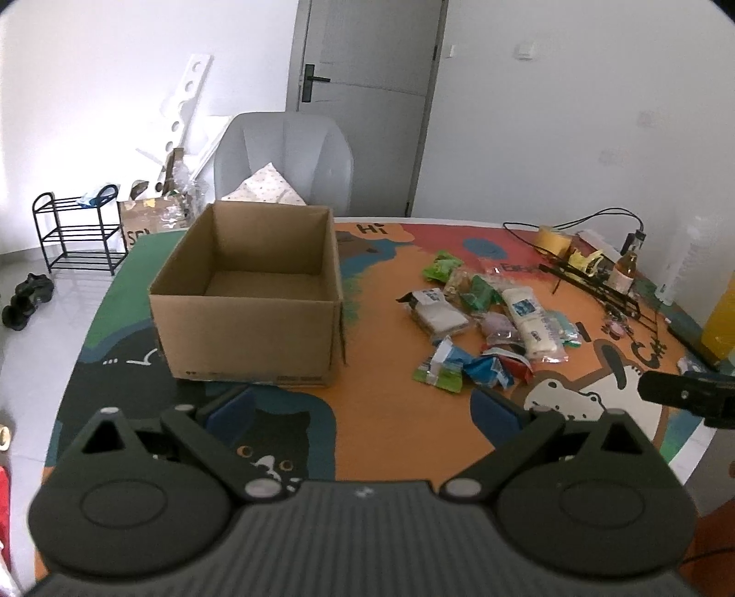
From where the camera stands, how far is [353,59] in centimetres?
158.3

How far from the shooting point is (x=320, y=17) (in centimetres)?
137.5

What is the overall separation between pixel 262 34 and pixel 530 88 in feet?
4.598

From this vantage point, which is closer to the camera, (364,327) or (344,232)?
(364,327)

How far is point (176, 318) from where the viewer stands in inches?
9.36

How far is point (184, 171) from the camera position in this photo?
1.526 meters

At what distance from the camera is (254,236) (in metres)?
0.412

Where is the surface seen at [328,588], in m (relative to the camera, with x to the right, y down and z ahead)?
(-0.005, 0.039, 0.035)

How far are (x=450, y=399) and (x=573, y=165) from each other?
1.091 metres

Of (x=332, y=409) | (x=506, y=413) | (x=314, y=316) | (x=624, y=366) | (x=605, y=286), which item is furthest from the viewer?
(x=605, y=286)

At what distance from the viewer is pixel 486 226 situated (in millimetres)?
748

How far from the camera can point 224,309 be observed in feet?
0.784

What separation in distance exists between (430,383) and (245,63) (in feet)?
6.335

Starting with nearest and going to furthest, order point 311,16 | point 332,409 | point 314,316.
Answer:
point 314,316 → point 332,409 → point 311,16

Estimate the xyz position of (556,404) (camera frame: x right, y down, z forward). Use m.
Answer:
(0.211, 0.107, 0.322)

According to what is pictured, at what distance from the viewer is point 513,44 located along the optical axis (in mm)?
1073

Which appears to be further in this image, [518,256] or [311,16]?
[311,16]

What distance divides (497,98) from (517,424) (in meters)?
1.649

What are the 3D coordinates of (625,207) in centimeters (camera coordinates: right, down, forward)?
(80.1, -30.5, 78.6)

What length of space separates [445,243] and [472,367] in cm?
35.2

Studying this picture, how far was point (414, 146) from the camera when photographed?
2.007 meters

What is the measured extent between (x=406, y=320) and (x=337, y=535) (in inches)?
14.68

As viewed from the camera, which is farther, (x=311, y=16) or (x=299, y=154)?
(x=311, y=16)
